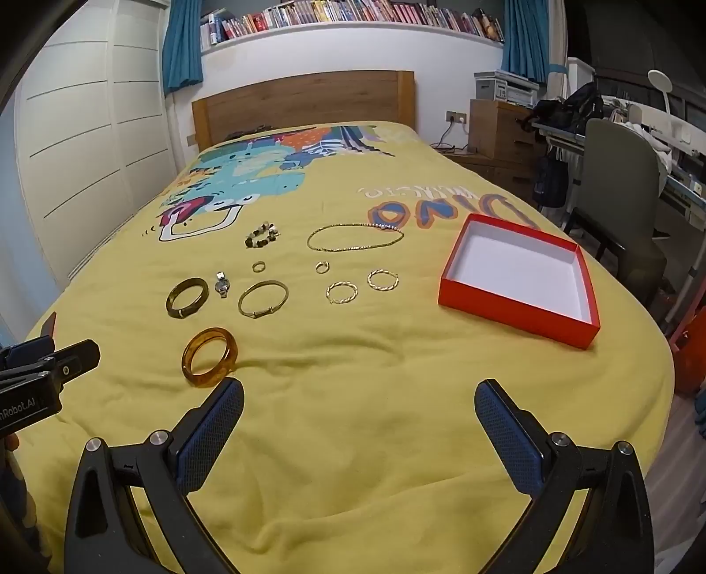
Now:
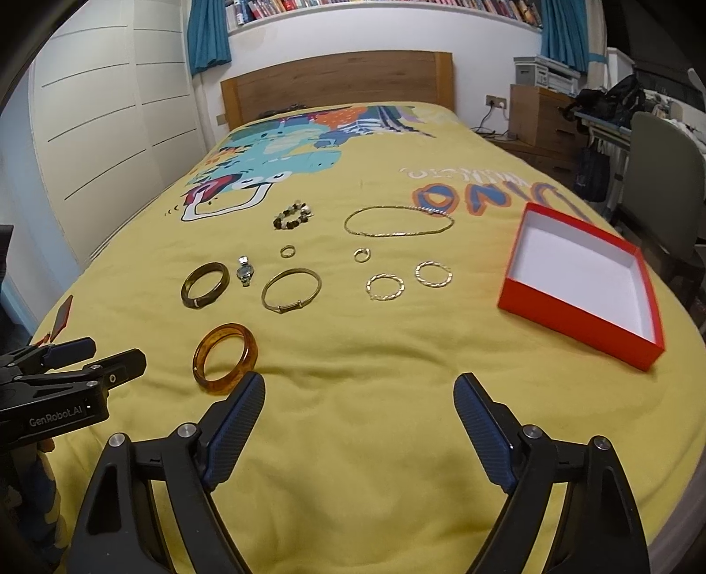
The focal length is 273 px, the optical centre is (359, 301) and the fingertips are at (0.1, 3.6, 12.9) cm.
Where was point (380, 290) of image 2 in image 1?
[337, 295]
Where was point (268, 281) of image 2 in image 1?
[243, 292]
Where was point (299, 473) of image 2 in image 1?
[276, 441]
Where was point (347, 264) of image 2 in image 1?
[310, 275]
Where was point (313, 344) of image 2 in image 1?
[283, 340]
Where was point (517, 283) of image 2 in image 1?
[455, 282]
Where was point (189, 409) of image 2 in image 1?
[182, 403]
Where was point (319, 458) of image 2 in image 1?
[291, 428]
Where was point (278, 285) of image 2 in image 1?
[251, 295]
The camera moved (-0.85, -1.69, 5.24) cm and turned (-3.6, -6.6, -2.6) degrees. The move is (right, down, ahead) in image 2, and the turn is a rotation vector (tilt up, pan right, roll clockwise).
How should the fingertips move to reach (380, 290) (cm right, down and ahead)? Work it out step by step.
In image 1: (337, 295)
Lens distortion: small
Without the rotation = (337, 295) rotated by (3.6, 6.6, 2.6) degrees = (369, 278)
Shift in y = 278 − 290 = -12 px
Pixels from centre = 278 − 301 = -23 px
Depth = (focal length × move down − pixels from centre × move ahead) ÷ shift = (273 × (-1.69) − (-23) × 5.24) ÷ (-12) = (-461.37 − (-120.52)) ÷ (-12) = -340.85 ÷ (-12) = 28.4 cm
Right of the camera = (x − centre x) × depth ÷ focal length = (380 − 359) × 28.4 ÷ 273 = 2.2 cm
Down from the camera = (y − centre y) × depth ÷ focal length = (290 − 301) × 28.4 ÷ 273 = -1.1 cm
Offset = (right, down, depth) − fingertips = (2.2, -1.1, 28.4) − (0.1, 3.6, 12.9) = (2.1, -4.7, 15.5) cm
Between the fingers? no
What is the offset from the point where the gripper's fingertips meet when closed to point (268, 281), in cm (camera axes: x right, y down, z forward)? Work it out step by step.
In image 1: (243, 292)
Lens distortion: too large to triangulate
Depth by eye ≈ 31.0 cm
Right of the camera ≈ -10.8 cm
Down from the camera ≈ -2.3 cm
Offset = (right, down, depth) − fingertips = (-10.8, -2.3, 31.0) − (0.1, 3.6, 12.9) = (-10.9, -5.9, 18.1) cm
Between the fingers? no
